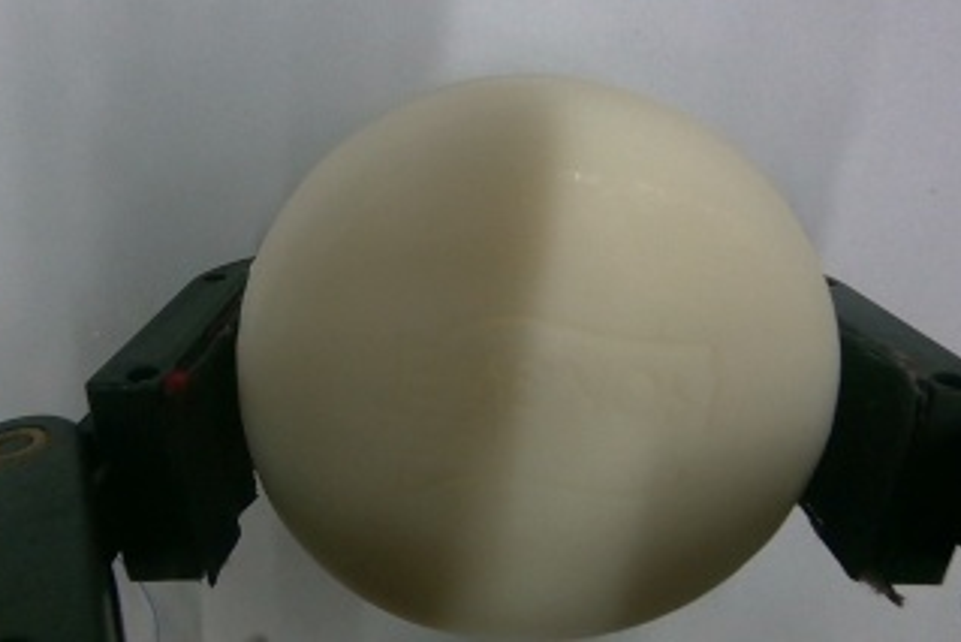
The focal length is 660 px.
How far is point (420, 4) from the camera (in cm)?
9.3
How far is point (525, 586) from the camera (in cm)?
6.8
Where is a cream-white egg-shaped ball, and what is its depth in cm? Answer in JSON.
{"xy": [540, 345], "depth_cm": 6.3}
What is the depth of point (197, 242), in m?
0.102
